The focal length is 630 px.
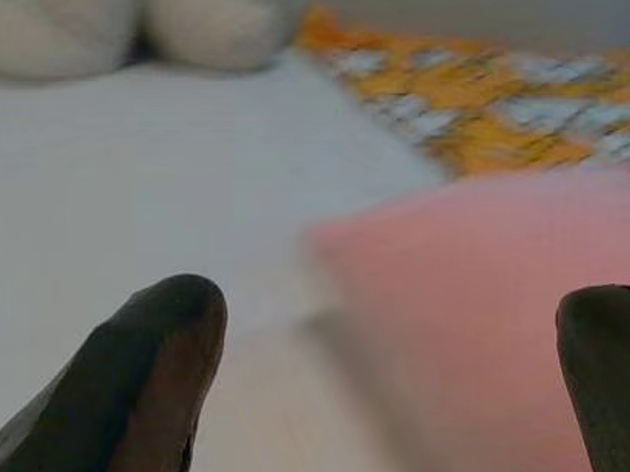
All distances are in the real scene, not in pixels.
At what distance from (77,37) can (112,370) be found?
96.9cm

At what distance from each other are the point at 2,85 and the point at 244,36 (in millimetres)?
349

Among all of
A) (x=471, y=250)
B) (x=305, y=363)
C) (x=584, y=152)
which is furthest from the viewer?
(x=584, y=152)

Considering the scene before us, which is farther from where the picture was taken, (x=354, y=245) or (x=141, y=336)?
(x=354, y=245)

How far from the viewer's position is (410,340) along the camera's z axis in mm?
272

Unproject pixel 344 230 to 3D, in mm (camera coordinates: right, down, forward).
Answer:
(16, -2, 347)

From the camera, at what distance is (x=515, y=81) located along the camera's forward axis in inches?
41.49

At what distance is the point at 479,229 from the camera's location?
0.292 meters

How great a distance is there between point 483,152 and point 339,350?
409 millimetres

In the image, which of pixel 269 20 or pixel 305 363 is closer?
pixel 305 363

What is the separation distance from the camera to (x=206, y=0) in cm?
95.8

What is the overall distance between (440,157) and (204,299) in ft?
2.097

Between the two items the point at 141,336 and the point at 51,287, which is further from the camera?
the point at 51,287

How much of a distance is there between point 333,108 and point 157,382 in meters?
0.822

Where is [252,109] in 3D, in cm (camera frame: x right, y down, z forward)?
(-8.4, -16.8, 84.6)

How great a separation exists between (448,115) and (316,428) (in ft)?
1.960

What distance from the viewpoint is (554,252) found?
0.878 feet

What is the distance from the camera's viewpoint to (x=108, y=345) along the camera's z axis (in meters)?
0.075

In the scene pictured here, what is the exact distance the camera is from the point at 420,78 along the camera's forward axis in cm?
101.3

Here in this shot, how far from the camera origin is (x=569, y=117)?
2.890 feet

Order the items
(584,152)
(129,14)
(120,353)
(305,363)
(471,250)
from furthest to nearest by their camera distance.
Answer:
(129,14) → (584,152) → (305,363) → (471,250) → (120,353)

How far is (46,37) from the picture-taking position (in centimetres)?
90.8

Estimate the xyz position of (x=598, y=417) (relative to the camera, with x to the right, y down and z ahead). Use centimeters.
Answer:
(4.1, 2.6, 8.8)
